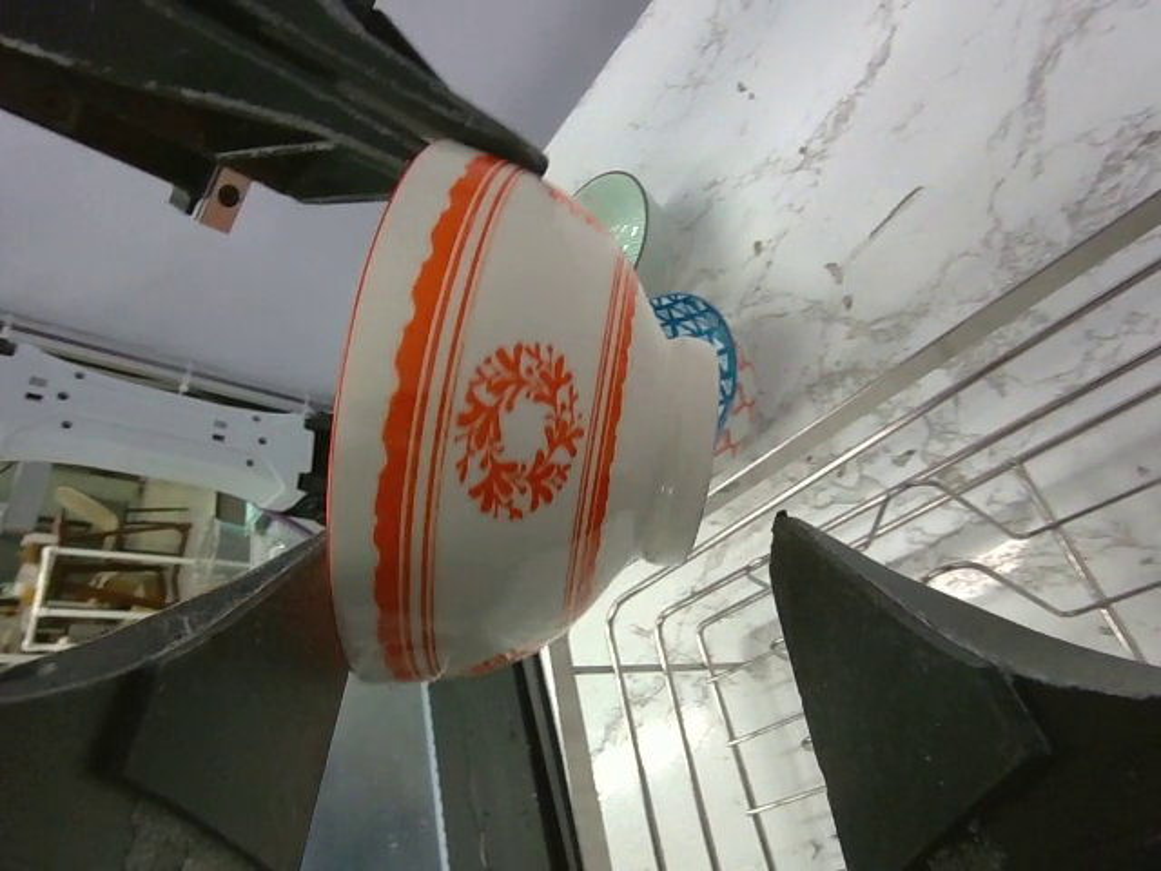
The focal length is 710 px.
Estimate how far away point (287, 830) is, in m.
0.107
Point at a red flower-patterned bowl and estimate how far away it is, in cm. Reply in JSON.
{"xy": [521, 443], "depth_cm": 10.9}
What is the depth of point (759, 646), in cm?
36.8
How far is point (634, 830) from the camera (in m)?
0.405
